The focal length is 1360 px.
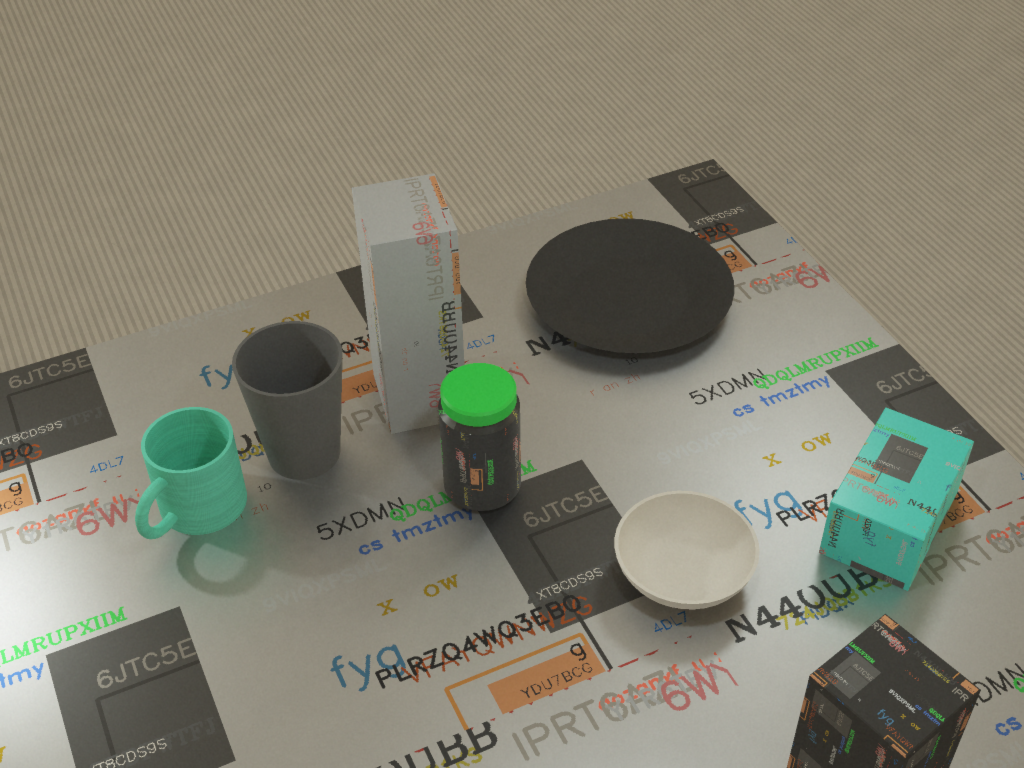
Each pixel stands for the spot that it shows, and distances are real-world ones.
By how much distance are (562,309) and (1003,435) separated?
4.722ft

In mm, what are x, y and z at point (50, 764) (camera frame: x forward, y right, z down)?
(961, -326, 269)

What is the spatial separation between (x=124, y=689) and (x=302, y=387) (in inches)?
11.57

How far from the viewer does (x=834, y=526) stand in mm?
1057

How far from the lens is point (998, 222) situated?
288.8 cm

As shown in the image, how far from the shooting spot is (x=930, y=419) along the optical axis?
119.0cm

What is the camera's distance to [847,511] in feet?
3.407

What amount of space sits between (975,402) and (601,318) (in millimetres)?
1447

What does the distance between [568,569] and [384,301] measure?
25.8 centimetres

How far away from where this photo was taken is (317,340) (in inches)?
44.36

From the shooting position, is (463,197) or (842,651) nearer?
(842,651)

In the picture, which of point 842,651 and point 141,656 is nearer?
point 842,651

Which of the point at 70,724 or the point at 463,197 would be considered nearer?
the point at 70,724

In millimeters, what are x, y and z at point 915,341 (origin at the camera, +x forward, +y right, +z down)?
(2626, 780, -82)

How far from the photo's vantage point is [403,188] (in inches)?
42.89

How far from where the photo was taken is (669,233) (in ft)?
4.445

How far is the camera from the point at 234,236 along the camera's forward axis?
2.889 m

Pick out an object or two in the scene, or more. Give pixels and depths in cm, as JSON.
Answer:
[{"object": "box", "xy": [410, 294], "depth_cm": 108.3}, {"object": "jar", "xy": [480, 436], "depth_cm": 105.2}]
